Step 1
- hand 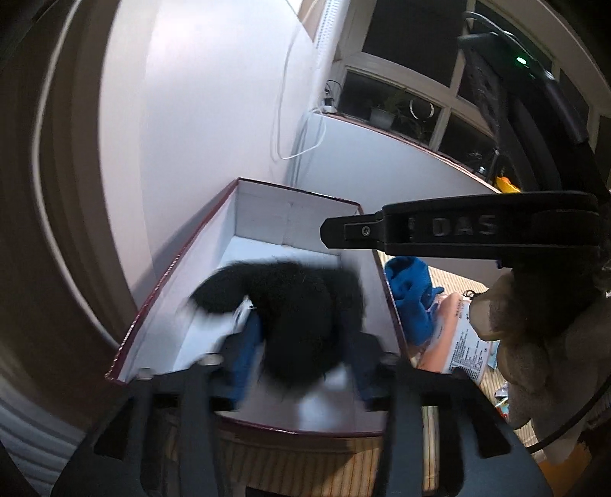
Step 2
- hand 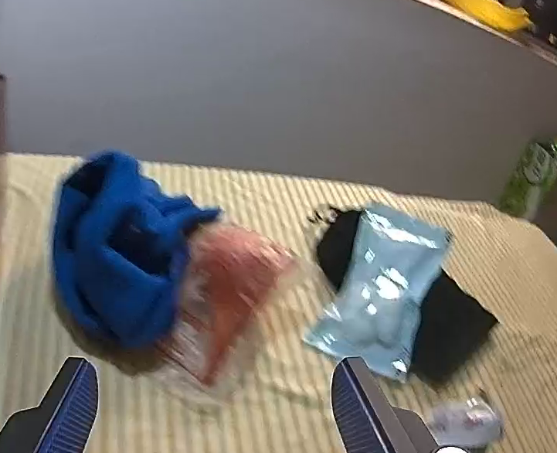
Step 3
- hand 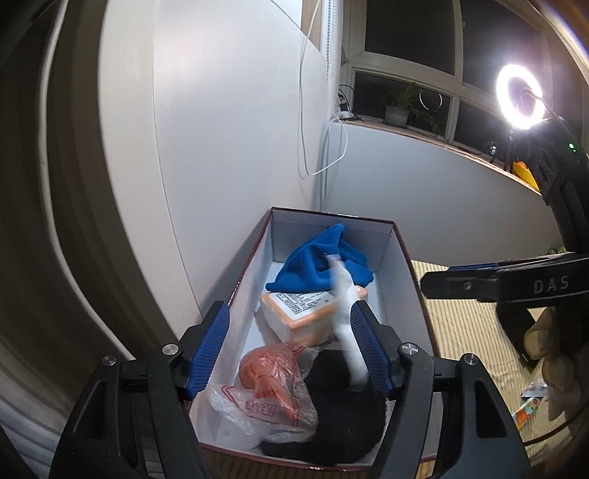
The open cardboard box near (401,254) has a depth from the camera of 25.6 centimetres.
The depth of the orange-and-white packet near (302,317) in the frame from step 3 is 21.1 centimetres.
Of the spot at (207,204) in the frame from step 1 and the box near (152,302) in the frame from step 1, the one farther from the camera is the spot at (207,204) in the frame from step 1.
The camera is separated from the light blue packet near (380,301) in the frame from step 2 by 31.7 centimetres.
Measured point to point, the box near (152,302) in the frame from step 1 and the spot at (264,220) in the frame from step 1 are 23.8 centimetres apart.
